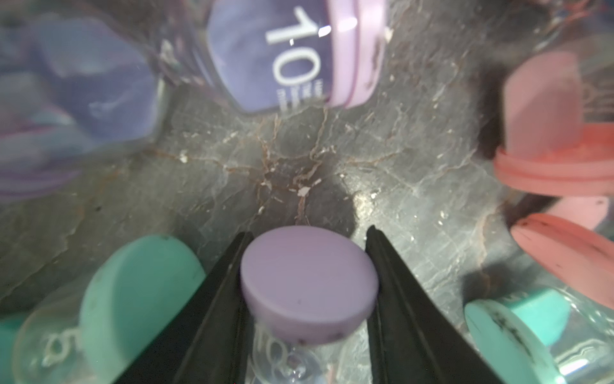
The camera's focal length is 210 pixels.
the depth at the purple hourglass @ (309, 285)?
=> 7.2 centimetres
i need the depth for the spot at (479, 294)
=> 11.4 centimetres
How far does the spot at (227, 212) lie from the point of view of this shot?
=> 9.4 centimetres
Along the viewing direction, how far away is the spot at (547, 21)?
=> 10.5 centimetres
